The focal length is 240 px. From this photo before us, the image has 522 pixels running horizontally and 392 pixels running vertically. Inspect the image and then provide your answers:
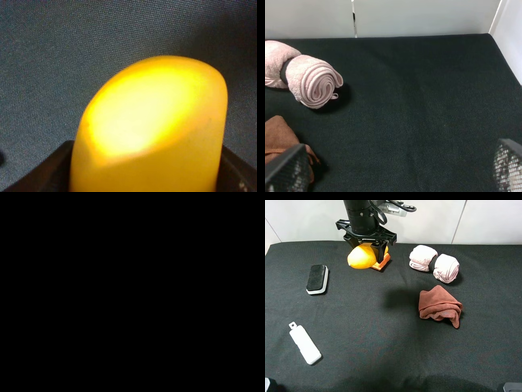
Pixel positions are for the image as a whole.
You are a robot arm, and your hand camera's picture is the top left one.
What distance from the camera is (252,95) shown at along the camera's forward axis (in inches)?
10.67

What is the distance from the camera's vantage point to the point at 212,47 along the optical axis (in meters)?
0.252

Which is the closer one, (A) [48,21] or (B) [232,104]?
(A) [48,21]

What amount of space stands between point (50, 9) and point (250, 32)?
199 mm

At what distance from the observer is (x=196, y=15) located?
0.242 metres

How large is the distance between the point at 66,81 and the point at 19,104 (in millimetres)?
58

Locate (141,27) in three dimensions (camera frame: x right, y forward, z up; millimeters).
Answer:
(13, 244, 68)

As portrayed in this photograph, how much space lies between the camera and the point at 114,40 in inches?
9.74

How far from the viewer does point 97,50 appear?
0.822 ft

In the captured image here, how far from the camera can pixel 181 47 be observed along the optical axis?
25.1cm

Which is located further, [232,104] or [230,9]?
[232,104]

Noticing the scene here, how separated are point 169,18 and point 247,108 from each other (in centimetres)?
13.4

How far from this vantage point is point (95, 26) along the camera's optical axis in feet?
0.795

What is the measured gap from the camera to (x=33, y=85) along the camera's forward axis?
0.856 feet

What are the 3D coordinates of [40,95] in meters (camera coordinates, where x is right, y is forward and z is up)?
(-0.095, 0.265, -0.001)

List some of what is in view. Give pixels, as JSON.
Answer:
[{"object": "mango", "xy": [152, 128]}]

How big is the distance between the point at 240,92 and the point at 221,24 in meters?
0.078
